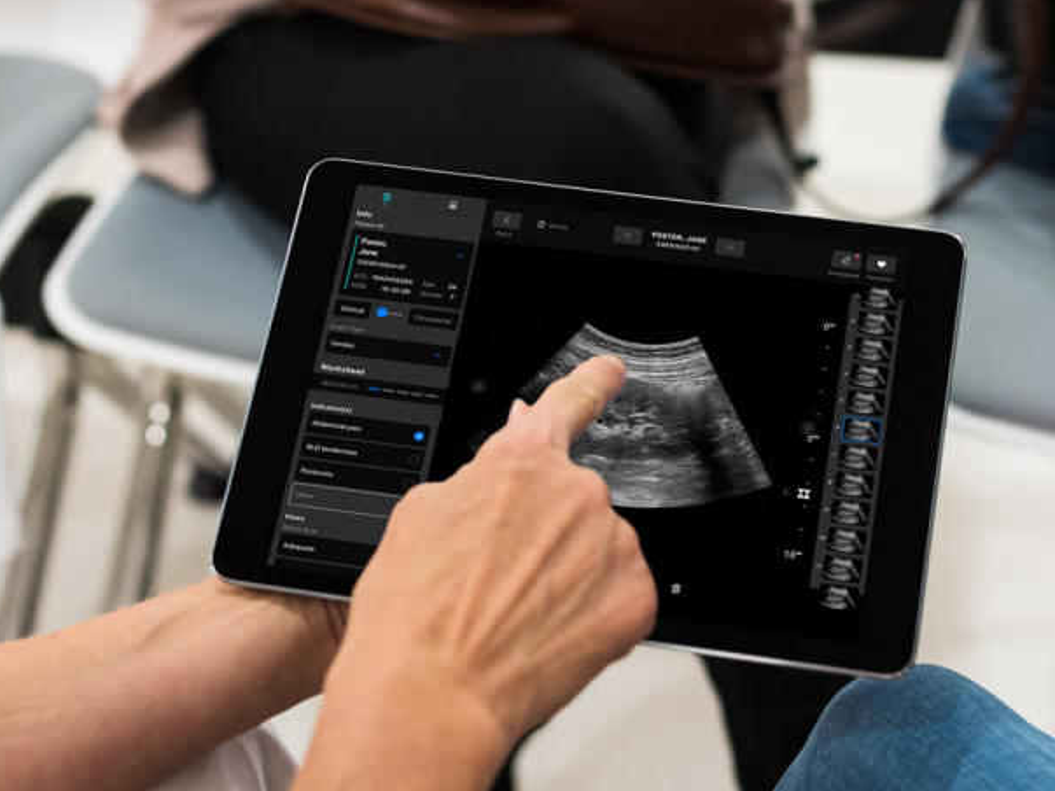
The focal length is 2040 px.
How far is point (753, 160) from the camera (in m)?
1.055
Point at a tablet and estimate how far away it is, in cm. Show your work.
Location: (697, 417)
Edges: (266, 338), (938, 448)
Size in pixels = sqrt((938 - 266)^2 + (448 - 338)^2) = 681 px
Physical size ≈ 24.0 cm
Depth = focal length * physical size / size in pixels = 2040 * 24.0 / 681 = 71.9 cm
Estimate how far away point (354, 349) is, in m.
0.729
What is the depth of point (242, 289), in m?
0.978
